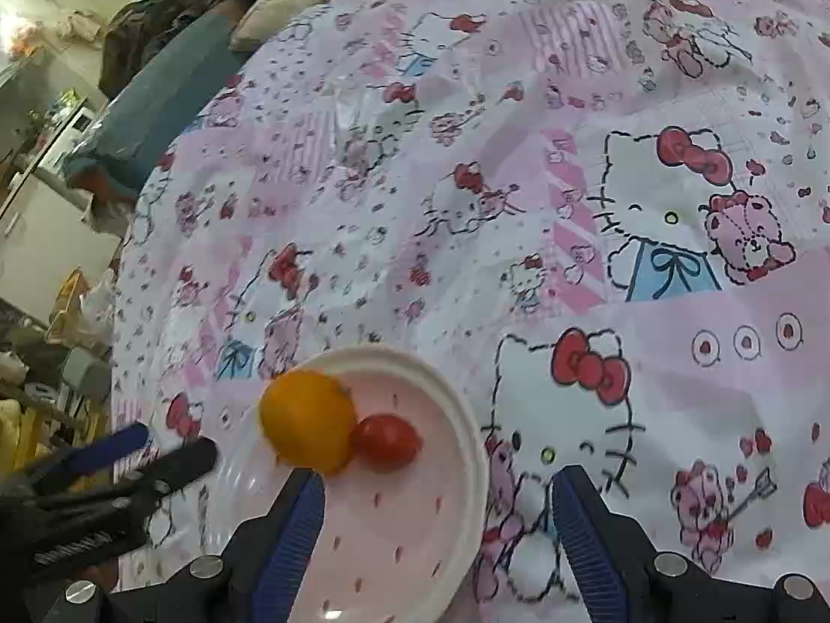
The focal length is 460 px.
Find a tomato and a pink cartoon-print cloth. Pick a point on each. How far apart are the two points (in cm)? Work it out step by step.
Tomato: pixel (387, 443), depth ≈ 25.0 cm
Pink cartoon-print cloth: pixel (708, 203), depth ≈ 22.1 cm
Difference in the image plane ≈ 22.7 cm
Depth difference = 25.0 - 22.1 = 2.9 cm
Straight-line distance = sqrt(difference in the image plane^2 + depth difference^2) = sqrt(22.7^2 + 2.9^2) = 22.9 cm
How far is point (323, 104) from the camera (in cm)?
46.4
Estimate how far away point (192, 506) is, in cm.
31.5
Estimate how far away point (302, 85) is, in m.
0.492
